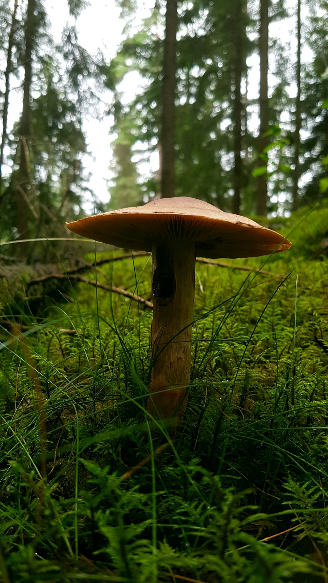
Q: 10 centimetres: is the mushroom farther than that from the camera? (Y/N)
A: Y.
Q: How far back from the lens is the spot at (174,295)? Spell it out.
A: Sixteen centimetres.
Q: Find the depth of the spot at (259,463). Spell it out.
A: Fourteen centimetres.
